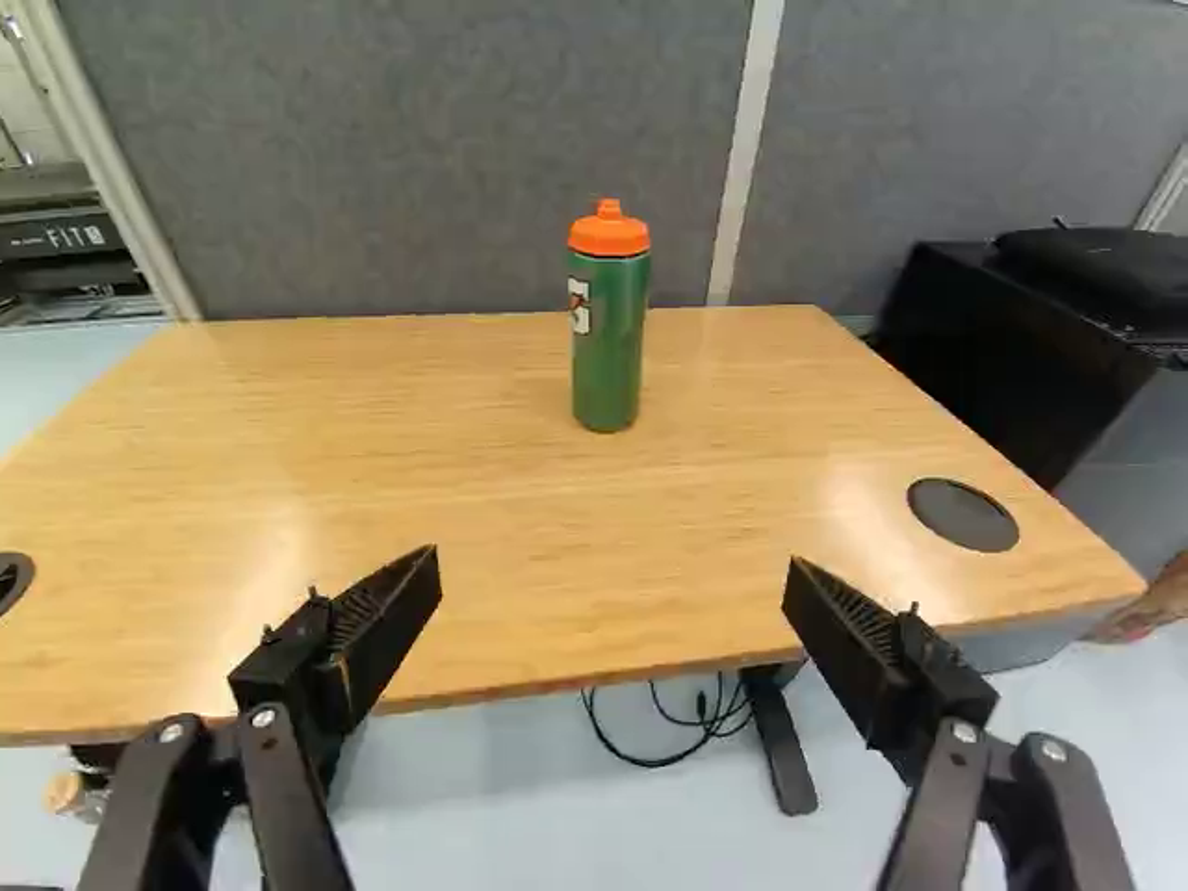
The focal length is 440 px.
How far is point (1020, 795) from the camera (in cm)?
9.7
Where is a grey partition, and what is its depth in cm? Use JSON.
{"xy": [463, 151], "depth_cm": 60.1}
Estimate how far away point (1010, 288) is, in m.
0.622
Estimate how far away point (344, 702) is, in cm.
11.6
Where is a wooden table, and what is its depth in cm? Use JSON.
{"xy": [411, 483], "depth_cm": 41.3}
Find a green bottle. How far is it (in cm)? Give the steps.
Location: (609, 353)
Edges: (608, 199), (608, 431)
Apparent size = 431 − 199 = 232 px
True size ≈ 21.6 cm
Depth = focal length × true size ÷ apparent size = 440 × 21.6 ÷ 232 = 41.0 cm
